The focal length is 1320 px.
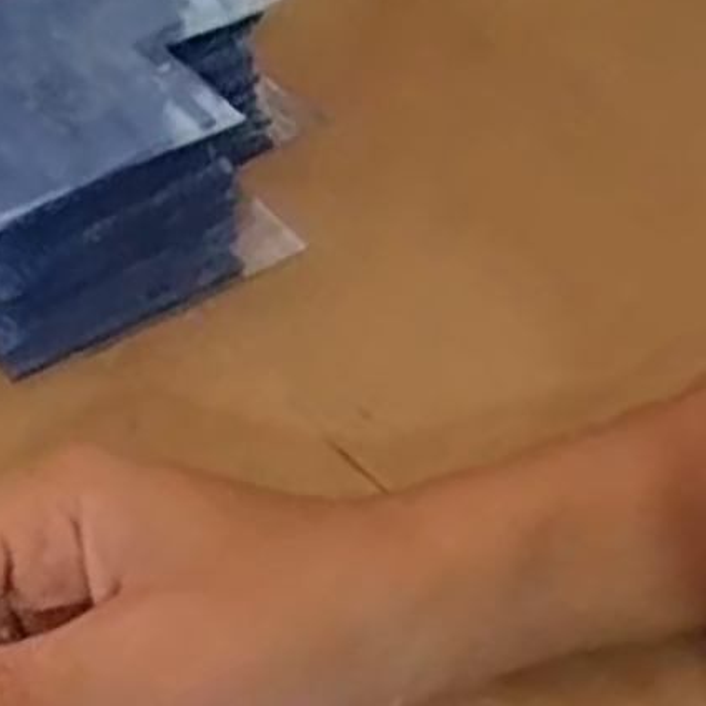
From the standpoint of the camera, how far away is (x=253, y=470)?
14.64 inches

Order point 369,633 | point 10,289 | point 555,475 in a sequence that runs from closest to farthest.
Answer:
1. point 369,633
2. point 555,475
3. point 10,289

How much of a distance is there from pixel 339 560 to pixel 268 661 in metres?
0.026

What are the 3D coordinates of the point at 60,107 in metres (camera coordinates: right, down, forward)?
(-0.087, -0.073, 0.387)

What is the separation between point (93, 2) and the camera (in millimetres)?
430

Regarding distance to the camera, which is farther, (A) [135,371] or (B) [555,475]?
(A) [135,371]

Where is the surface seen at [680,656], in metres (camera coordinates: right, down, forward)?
(0.081, 0.075, 0.337)

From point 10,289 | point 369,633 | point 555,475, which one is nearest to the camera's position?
point 369,633

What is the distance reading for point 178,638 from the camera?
0.258 m

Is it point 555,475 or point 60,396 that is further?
point 60,396

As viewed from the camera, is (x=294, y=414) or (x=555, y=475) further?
(x=294, y=414)

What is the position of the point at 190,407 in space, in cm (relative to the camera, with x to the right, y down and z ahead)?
(-4.7, 1.6, 38.0)

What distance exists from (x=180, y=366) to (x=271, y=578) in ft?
0.445

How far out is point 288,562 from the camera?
0.269 meters

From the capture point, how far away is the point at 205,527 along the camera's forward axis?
27.1 centimetres

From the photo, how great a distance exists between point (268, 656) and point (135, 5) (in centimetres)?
24.5

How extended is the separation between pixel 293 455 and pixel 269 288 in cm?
6.9

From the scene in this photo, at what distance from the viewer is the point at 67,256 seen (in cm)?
37.4

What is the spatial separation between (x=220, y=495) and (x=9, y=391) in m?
0.122

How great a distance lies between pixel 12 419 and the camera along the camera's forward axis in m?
0.370

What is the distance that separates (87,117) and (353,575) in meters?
0.178

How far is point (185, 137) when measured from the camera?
38.1cm

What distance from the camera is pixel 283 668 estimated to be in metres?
0.264
